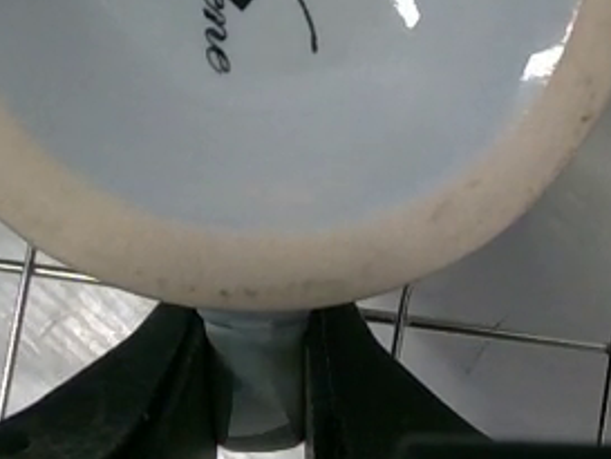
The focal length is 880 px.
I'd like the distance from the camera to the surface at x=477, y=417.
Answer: ~21.1 centimetres
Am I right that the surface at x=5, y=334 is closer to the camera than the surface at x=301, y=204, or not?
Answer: no
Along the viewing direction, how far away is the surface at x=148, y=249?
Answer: ~8.7 centimetres
